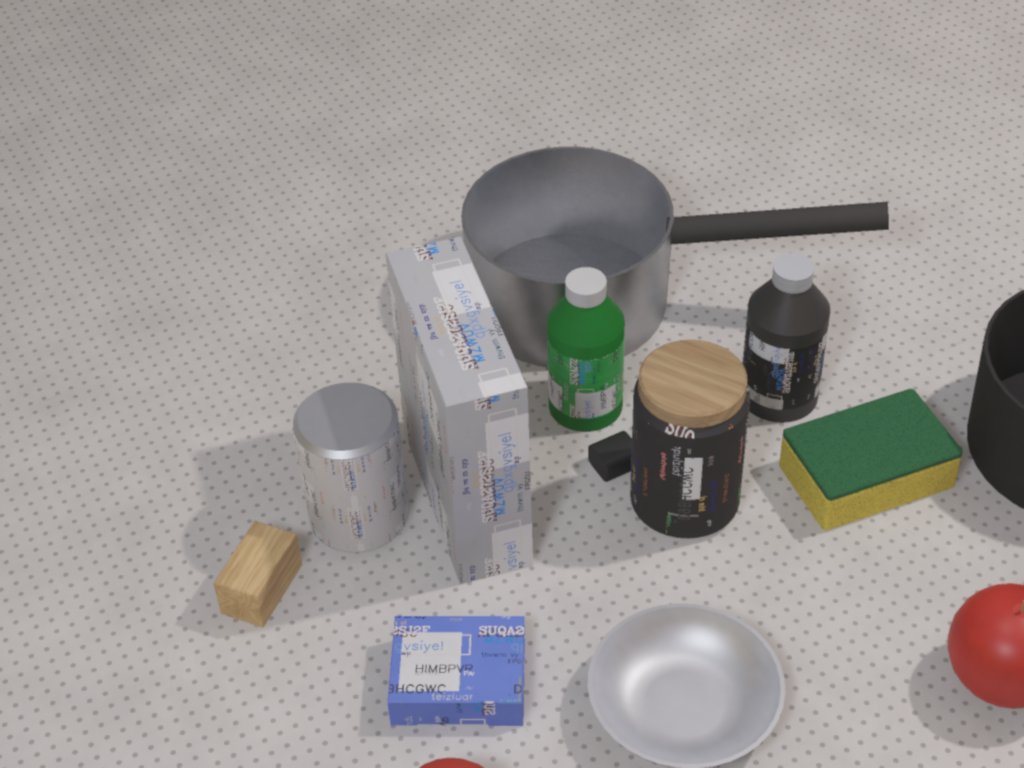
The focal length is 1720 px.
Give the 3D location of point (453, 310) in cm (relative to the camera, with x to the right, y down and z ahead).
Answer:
(-4.0, -5.0, 116.8)

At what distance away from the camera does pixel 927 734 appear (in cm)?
114.1

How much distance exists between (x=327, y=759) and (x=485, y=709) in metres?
0.110

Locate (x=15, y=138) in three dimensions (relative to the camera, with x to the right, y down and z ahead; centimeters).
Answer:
(-46.7, -23.1, 162.3)

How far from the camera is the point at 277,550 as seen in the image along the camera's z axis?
1217 millimetres

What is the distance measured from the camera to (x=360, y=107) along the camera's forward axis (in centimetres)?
164.2

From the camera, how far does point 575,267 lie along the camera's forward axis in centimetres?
146.8

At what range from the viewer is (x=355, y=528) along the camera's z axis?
1238 mm

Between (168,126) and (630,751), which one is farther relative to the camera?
(168,126)

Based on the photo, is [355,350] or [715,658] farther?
[355,350]

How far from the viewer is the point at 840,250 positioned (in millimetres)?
1479

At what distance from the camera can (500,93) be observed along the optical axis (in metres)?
1.651

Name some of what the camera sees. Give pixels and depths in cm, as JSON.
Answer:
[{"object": "jar", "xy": [688, 438], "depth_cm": 117.9}, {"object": "block", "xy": [258, 574], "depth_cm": 120.3}]

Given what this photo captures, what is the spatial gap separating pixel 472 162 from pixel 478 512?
486 mm

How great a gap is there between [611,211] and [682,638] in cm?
42.9

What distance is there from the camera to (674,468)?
3.949 ft

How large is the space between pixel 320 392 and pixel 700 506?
0.282 m

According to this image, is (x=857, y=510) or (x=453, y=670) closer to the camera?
(x=453, y=670)
